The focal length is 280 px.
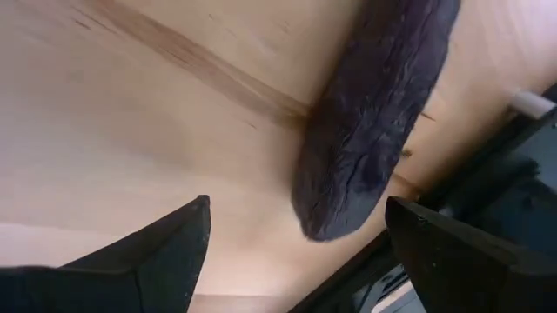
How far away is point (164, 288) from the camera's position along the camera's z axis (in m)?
0.070

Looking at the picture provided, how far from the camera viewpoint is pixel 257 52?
0.323ft

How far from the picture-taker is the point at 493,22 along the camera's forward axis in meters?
0.127

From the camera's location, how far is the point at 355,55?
0.104m

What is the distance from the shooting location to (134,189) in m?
0.117

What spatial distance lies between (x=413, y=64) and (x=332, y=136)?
0.037 metres

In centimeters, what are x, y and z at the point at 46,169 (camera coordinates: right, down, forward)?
(-8.1, 0.4, 9.9)

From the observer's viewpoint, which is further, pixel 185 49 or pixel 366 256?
pixel 366 256

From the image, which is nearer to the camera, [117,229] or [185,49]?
[185,49]

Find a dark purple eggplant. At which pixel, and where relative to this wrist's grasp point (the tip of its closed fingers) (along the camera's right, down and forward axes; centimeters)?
(374, 122), offset (2.6, -3.2, -0.5)

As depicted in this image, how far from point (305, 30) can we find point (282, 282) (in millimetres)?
184

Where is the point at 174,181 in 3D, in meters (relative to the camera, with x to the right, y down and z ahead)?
(-0.044, 0.010, 0.121)

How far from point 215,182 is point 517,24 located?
161 millimetres

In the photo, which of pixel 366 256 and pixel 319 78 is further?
pixel 366 256

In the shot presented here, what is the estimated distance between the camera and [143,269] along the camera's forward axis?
60 millimetres

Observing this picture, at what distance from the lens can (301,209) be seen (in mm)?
124

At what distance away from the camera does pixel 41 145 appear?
0.093 meters

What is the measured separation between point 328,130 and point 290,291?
172 millimetres
